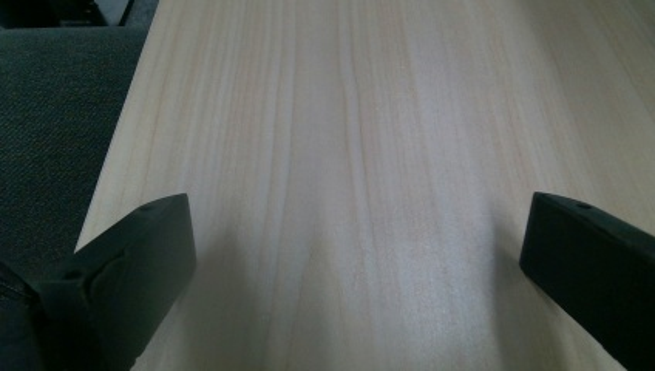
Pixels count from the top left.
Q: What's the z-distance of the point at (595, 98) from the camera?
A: 4.9 inches
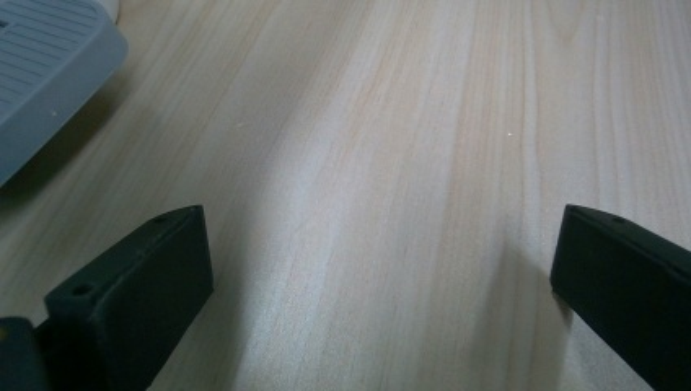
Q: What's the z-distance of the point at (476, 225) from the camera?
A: 4.1 inches
